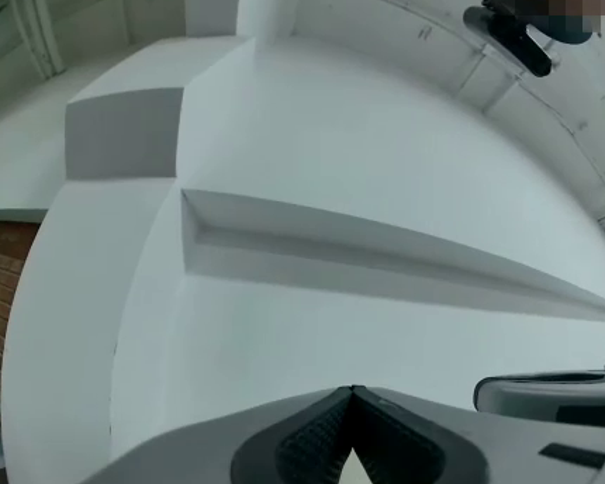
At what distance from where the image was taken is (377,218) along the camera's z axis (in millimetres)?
394

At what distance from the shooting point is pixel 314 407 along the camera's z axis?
0.073 m

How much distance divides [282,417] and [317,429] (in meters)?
0.015

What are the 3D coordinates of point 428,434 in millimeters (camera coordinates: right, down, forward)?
(39, 61, 42)

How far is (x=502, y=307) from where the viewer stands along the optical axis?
1.356 feet

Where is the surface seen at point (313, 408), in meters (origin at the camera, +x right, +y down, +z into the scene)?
(0.002, 0.069, 0.072)

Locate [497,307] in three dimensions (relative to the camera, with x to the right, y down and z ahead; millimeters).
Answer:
(532, 160, 413)

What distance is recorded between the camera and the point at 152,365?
0.319 m

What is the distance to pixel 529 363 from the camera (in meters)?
0.341

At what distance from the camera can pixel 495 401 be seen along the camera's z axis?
0.221 ft

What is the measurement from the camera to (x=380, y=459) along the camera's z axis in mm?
60

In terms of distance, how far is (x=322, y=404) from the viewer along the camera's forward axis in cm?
7.5

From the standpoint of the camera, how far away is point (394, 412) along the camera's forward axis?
6.1 centimetres
